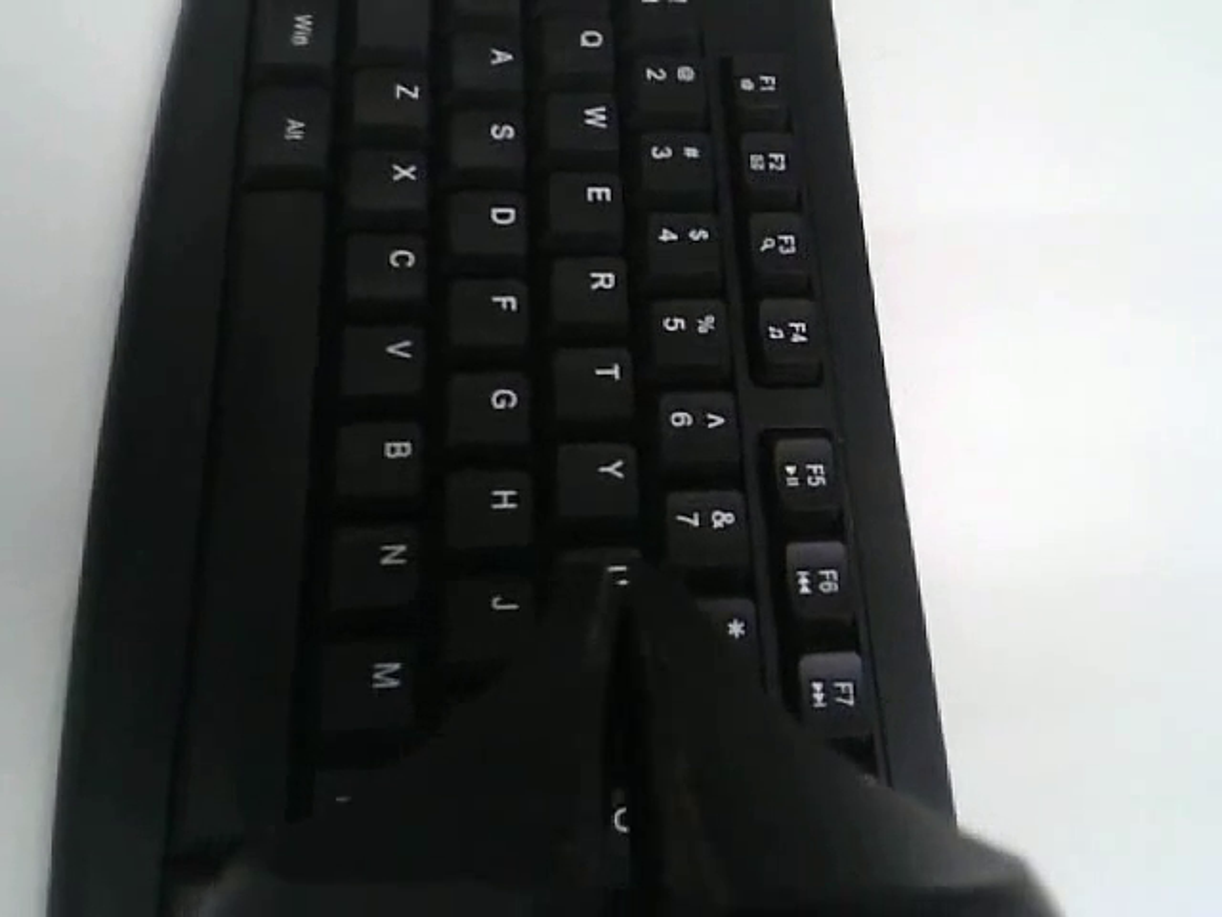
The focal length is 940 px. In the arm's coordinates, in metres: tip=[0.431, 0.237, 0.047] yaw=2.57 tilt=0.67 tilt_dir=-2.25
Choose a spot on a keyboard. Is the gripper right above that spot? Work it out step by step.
Keyboard: at (499, 304)
Where the gripper would land: (593, 691)
Gap right in the image ~ -0.019 m
Gap up in the image ~ 0.070 m
Image right, in the arm's axes = (cos(yaw), sin(yaw)) = (cos(2.57), sin(2.57)) = (-0.841, 0.541)
Image up, in the arm's axes = (-sin(yaw), cos(yaw)) = (-0.541, -0.841)
Move = gap right * image right + gap up * image up = -0.019 * (-0.841, 0.541) + 0.070 * (-0.541, -0.841) = (-0.022, -0.069) m
Goal = tip + move = (0.431, 0.237) + (-0.022, -0.069) = (0.409, 0.168) m
Distance to move = sqrt((-0.022)**2 + (-0.069)**2) = 0.072 m
Lined up (within 0.02 m)? 0.072 >= 0.02, so no
